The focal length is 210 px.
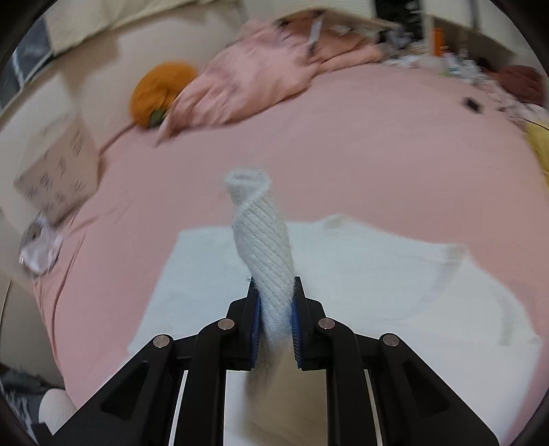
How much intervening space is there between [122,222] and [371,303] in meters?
0.469

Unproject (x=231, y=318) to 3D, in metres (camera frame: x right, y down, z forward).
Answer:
(-0.017, 0.037, 0.081)

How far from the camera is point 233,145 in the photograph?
1.461 feet

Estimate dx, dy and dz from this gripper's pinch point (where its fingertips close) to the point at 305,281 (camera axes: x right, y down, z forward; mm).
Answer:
(33, 18, 86)

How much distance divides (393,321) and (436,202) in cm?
19.3

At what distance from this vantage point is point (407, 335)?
0.152m

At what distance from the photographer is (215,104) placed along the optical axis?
0.487 metres

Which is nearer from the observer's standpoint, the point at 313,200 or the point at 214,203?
the point at 313,200

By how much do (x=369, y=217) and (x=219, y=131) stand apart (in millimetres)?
454

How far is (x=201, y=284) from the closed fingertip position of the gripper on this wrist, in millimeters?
137

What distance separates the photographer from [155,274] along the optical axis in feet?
0.887

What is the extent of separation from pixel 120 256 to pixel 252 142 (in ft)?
1.176

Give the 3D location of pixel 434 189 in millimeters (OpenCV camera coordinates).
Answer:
(253, -62, 253)

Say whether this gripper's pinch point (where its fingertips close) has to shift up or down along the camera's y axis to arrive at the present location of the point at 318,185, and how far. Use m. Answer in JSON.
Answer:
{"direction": "up", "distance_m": 0.102}

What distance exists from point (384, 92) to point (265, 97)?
0.403 meters

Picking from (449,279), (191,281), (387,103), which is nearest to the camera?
(449,279)

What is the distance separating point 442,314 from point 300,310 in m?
0.179

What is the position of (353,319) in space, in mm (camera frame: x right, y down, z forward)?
(77, 87, 179)

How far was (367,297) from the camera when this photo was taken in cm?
18.9

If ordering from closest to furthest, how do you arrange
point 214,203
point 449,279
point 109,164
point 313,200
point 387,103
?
point 449,279
point 313,200
point 214,203
point 387,103
point 109,164

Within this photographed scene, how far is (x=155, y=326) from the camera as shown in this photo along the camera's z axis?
0.209 m

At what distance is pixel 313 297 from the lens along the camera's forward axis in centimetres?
20.3

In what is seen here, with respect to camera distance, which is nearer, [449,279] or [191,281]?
[449,279]

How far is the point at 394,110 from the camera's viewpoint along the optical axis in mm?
423

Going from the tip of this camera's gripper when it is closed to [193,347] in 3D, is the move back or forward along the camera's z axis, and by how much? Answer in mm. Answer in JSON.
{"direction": "back", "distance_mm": 63}

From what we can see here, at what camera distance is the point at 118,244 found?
33.1 centimetres

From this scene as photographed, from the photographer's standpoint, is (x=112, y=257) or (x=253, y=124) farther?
(x=253, y=124)
